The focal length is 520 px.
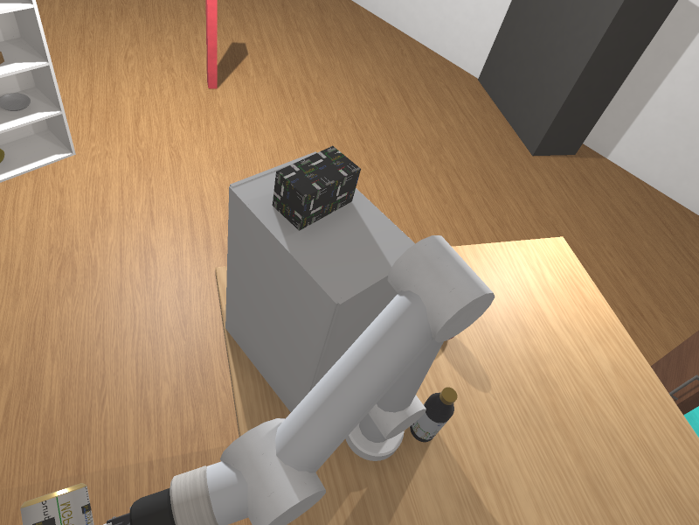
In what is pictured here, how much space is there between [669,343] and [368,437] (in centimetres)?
215.9

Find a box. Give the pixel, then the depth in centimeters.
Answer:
(314, 186), 75.6 centimeters

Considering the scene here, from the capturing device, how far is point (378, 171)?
2.918 metres

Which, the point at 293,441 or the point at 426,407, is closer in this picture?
the point at 293,441

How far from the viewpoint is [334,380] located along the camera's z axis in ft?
1.980

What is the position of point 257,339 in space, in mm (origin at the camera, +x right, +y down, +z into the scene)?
(-182, 151, 1019)

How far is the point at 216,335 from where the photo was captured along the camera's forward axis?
2.066 metres

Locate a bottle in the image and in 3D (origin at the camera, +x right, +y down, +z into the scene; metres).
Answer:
[434, 415], at (0.162, 0.290, 0.979)

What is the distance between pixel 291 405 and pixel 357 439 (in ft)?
0.484

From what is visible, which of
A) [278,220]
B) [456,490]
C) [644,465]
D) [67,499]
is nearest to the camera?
[67,499]

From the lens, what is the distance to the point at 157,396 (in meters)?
1.864

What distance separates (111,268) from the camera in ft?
7.114

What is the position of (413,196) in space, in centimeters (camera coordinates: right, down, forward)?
(35.4, -36.4, 284.3)

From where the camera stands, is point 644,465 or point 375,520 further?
point 644,465

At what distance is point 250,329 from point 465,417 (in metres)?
0.503

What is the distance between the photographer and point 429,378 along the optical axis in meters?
1.166

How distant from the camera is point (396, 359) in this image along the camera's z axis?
599 millimetres

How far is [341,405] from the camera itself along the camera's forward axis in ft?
1.940

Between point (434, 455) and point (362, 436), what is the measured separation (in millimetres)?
164
